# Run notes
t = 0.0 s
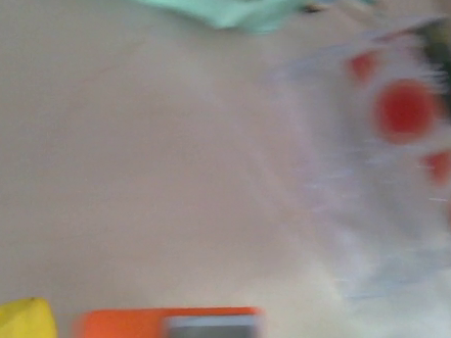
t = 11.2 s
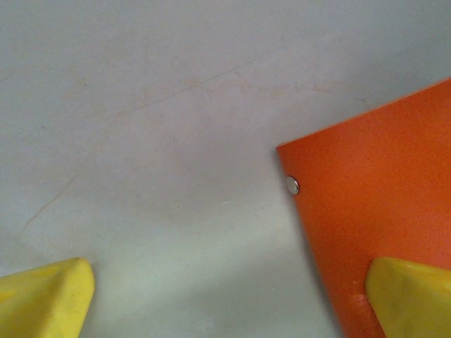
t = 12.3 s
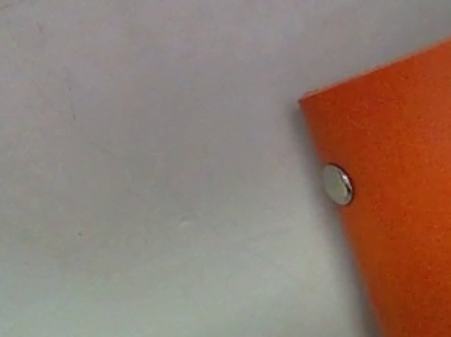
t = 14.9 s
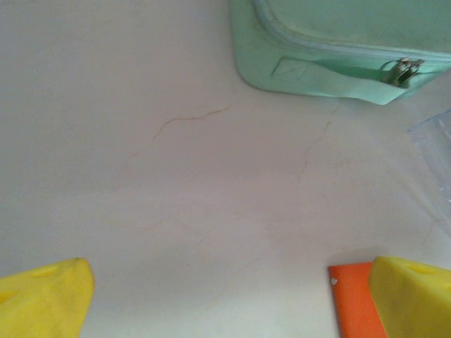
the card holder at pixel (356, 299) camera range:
262 mm
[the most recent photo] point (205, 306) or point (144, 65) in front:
Point (205, 306)
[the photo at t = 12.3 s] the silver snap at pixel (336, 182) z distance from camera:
91 mm
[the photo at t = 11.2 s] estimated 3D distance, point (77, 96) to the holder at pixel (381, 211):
108 mm
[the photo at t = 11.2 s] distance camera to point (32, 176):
95 mm
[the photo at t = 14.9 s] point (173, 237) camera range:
259 mm
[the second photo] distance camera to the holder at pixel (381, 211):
88 mm
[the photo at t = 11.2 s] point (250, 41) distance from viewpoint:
97 mm
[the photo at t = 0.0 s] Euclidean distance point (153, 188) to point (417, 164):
214 mm
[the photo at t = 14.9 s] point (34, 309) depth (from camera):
68 mm
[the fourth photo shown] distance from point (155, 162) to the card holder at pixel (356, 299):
236 mm
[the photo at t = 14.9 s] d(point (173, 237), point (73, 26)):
257 mm
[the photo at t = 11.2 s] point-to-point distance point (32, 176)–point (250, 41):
89 mm
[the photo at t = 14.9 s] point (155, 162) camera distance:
277 mm
